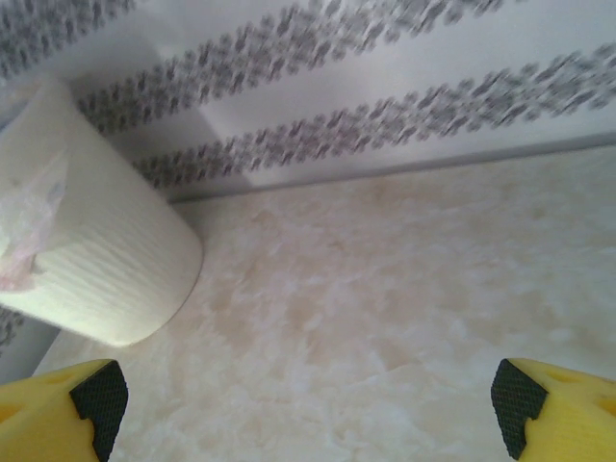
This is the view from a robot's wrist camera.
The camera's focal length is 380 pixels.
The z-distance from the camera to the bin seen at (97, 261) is 42.2 centimeters.
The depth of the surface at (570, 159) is 40.5 centimeters.
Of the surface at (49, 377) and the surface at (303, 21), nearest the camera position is the surface at (49, 377).
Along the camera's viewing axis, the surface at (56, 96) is 38.5 centimeters out.
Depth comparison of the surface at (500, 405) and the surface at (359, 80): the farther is the surface at (359, 80).
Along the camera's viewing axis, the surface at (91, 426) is 8.1 centimeters out.
